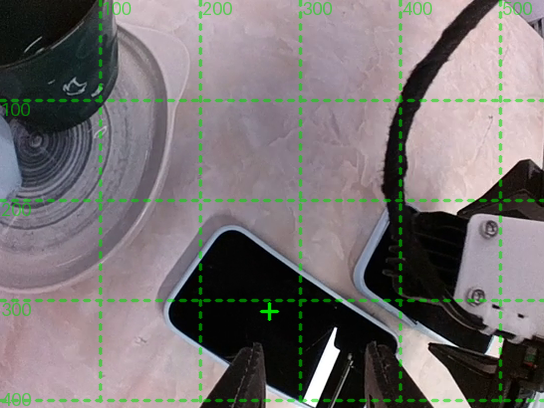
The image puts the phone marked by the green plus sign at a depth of 204 mm.
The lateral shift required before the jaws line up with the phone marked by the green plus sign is 25 mm left.
